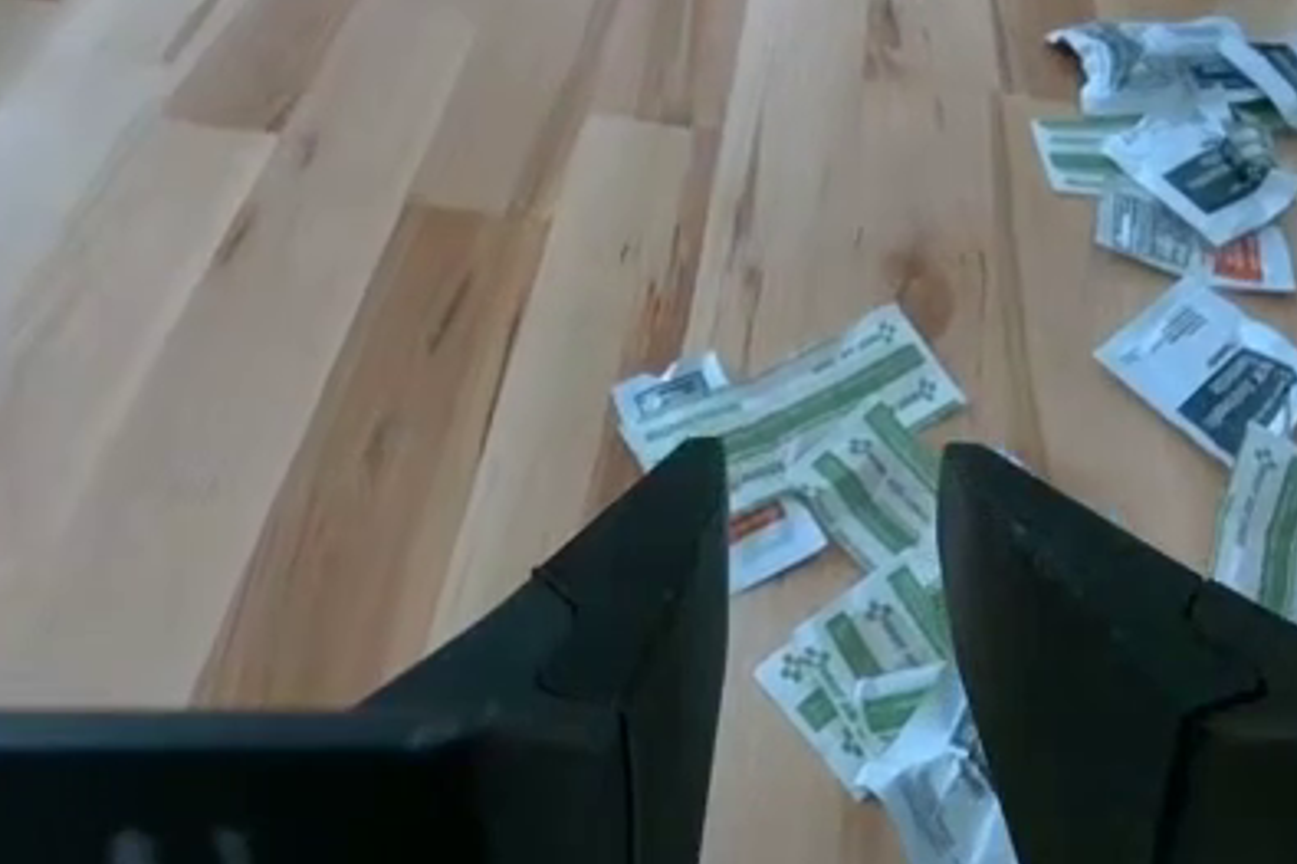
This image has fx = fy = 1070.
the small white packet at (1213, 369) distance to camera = 11.7 inches
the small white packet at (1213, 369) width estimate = 1.9 inches
